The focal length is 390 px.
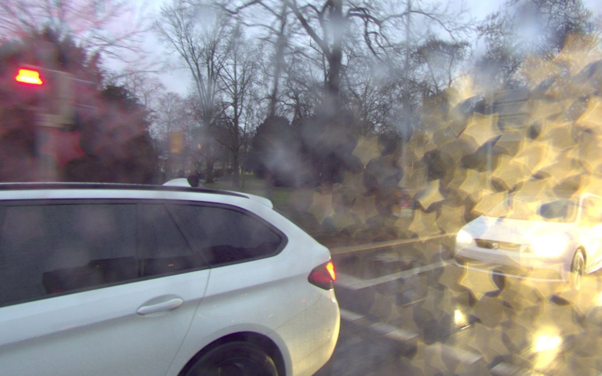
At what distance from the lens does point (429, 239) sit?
11155mm

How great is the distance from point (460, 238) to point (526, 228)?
982mm

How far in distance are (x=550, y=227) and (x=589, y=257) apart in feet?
2.50

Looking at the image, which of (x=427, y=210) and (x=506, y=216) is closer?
(x=506, y=216)

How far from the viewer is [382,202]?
1315 centimetres

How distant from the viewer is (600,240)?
21.2 ft

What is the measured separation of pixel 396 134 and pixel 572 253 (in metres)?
32.4

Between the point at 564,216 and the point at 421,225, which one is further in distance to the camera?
the point at 421,225

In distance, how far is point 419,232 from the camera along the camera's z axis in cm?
1104

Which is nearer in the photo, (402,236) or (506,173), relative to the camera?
(402,236)

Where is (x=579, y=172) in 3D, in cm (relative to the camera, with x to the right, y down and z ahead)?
(2124, -114, 3017)

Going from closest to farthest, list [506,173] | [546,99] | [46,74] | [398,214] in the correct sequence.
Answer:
[46,74], [398,214], [506,173], [546,99]

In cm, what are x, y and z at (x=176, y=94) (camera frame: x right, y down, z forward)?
(-362, -261, 1134)

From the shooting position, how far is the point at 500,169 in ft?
70.2

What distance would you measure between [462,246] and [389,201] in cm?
643

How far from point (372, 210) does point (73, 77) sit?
955cm

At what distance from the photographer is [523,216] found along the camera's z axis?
21.7 ft

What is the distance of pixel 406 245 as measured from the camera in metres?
10.4

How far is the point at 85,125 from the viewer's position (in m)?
20.6

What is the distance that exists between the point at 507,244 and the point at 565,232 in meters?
0.79

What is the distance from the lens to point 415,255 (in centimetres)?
1219

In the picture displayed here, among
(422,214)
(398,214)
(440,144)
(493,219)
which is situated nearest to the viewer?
(493,219)

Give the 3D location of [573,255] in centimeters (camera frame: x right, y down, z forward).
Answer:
(386, 92, 562)
